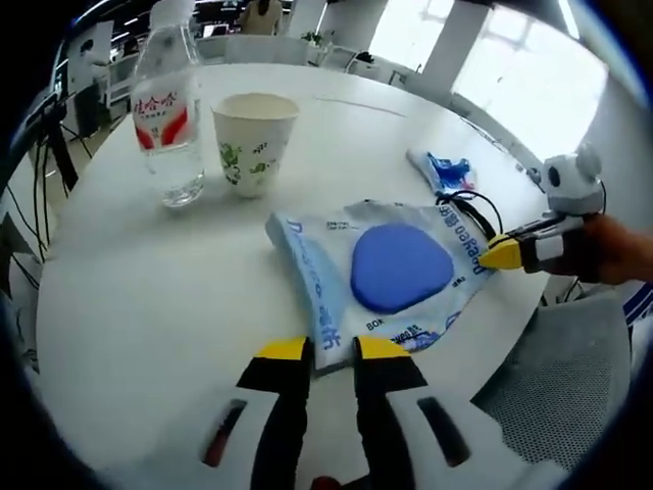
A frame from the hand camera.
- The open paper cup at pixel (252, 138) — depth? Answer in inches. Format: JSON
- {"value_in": 5.2}
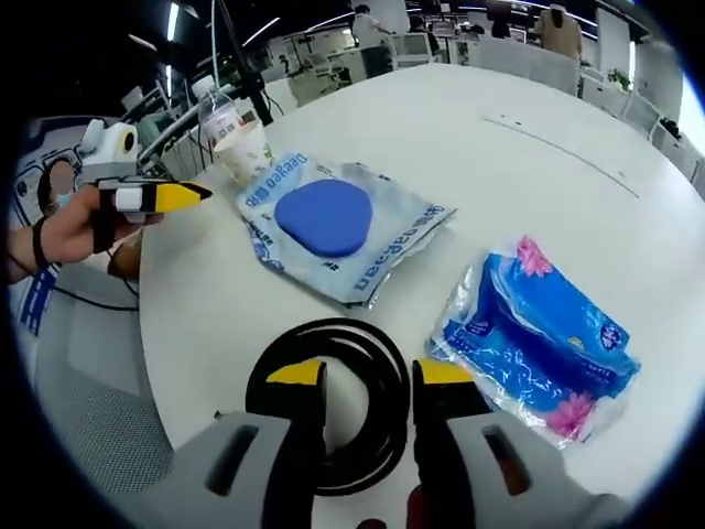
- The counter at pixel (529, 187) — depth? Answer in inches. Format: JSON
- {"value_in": 7.3}
